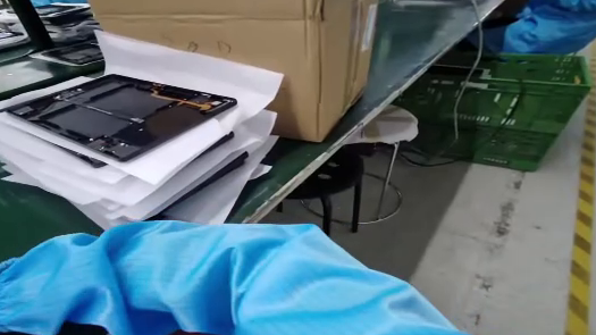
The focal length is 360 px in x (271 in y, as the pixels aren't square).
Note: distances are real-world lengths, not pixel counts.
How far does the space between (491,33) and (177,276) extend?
1.962 metres

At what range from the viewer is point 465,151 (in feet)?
5.227

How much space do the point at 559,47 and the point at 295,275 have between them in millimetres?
1937

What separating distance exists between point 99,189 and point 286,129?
26.1 centimetres

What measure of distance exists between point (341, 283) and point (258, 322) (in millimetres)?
55

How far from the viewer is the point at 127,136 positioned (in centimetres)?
33.0

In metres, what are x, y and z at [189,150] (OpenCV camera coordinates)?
(-0.099, -0.021, 0.316)

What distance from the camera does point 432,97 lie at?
148.3cm

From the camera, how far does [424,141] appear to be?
1611 millimetres

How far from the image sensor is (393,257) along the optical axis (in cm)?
118.0

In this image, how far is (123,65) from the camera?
1.557ft

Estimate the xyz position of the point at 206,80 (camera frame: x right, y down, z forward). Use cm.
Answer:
(-11.0, -13.7, 42.3)

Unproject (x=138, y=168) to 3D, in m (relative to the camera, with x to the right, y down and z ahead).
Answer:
(-0.137, 0.001, 0.293)

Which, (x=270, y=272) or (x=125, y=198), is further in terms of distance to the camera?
(x=125, y=198)

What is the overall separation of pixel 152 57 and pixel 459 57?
1549mm

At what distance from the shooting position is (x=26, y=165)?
328 mm

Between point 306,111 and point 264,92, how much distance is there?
0.066 m

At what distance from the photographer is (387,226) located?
50.46 inches

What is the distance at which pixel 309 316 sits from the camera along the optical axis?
0.175 meters
